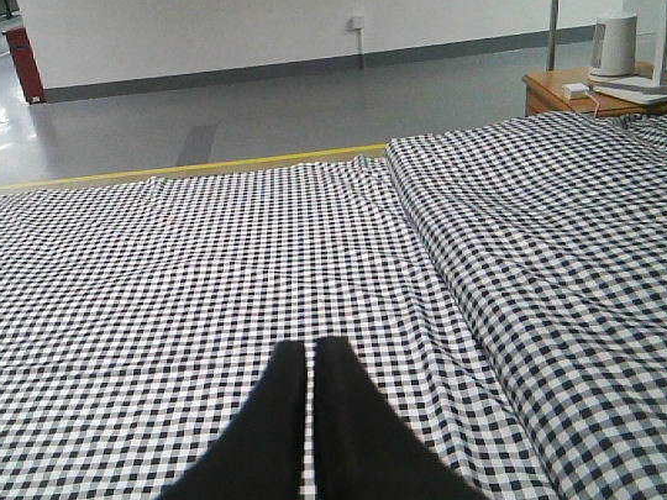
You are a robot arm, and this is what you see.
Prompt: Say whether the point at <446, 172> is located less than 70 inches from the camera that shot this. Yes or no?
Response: Yes.

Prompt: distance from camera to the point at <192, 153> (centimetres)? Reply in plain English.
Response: The depth of the point at <192, 153> is 325.0 centimetres.

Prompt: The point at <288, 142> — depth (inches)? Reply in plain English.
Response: The distance from the camera to the point at <288, 142> is 128.7 inches.

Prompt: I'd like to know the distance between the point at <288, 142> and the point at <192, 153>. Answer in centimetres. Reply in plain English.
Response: From the point at <288, 142> to the point at <192, 153> it is 52.1 centimetres.

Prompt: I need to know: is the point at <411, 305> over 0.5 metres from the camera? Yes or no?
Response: Yes.

